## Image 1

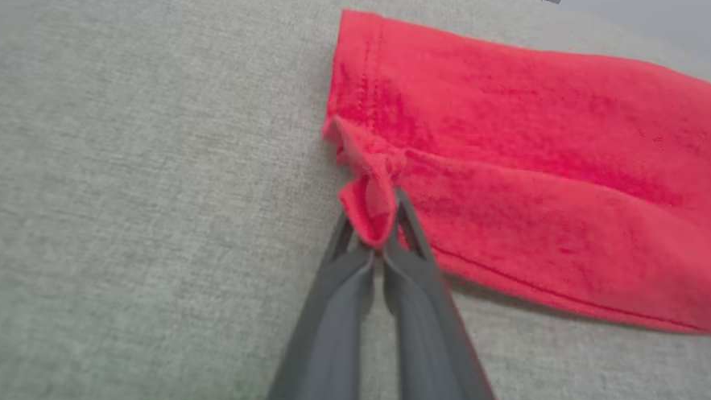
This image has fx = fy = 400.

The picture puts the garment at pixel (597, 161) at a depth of 149 mm.
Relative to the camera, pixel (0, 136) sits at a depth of 127 mm.
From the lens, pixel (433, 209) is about 124 mm away.
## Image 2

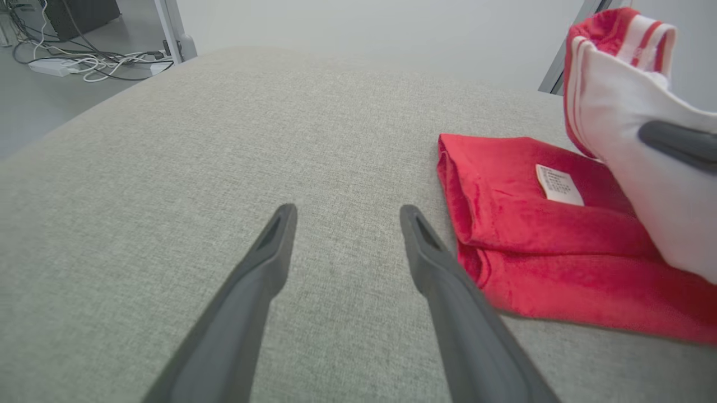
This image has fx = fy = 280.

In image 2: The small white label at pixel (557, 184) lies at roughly 181 mm from the camera.
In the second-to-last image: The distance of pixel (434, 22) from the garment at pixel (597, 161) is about 124 mm.
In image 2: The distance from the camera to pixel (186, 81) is 318 mm.
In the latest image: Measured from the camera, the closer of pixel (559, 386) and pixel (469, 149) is pixel (559, 386).
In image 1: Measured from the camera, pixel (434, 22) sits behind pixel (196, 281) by 107 mm.
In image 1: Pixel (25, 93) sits 139 mm from the camera.
